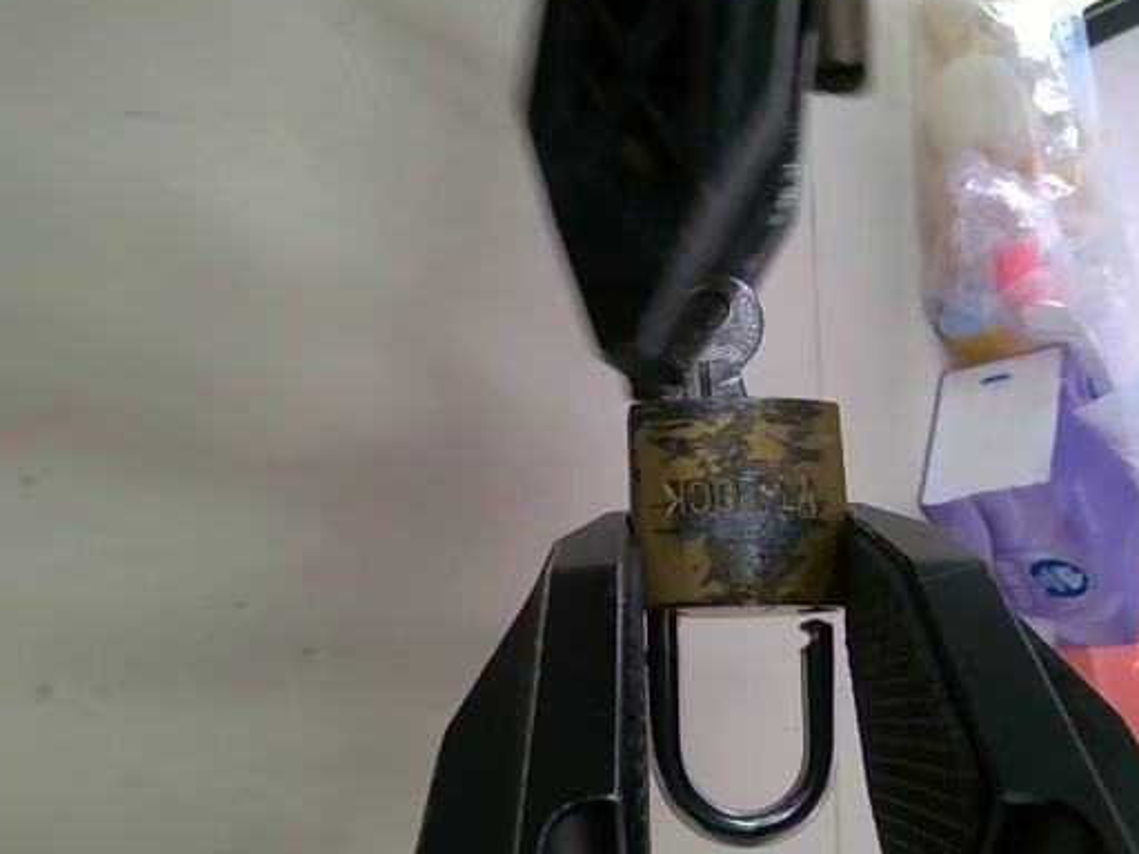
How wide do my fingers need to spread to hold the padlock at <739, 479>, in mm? I'd say 23 mm.
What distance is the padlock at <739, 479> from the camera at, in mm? About 95 mm from the camera.
